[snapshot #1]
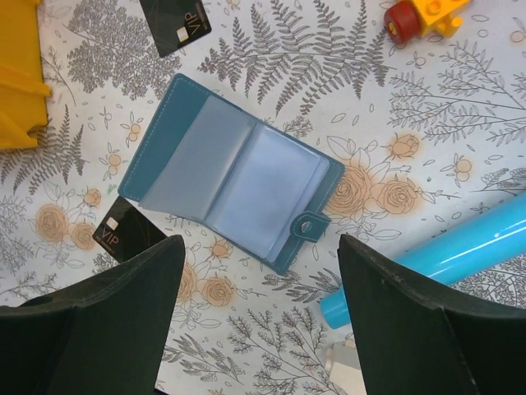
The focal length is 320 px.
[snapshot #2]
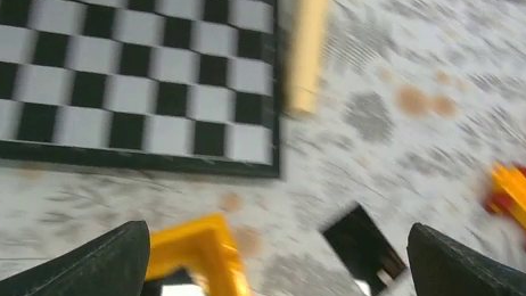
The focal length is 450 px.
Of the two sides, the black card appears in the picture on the right.
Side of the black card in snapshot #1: left.
